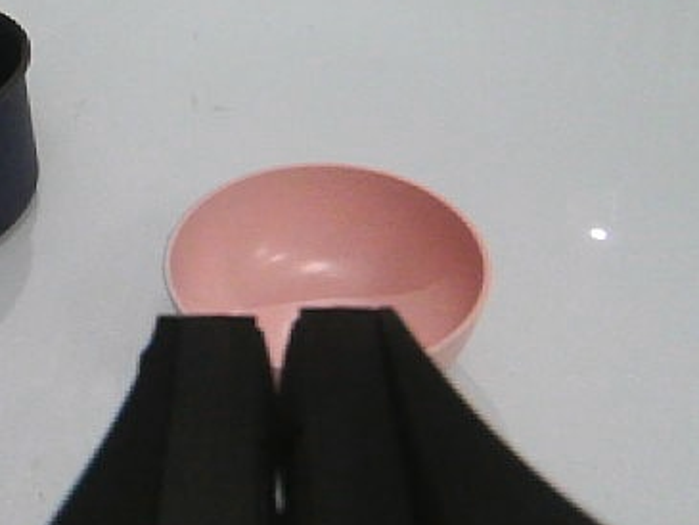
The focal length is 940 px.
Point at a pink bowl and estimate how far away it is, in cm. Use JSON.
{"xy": [284, 242], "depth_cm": 45.0}
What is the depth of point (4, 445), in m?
0.381
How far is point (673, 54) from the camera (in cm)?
66.5
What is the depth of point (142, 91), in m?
0.627
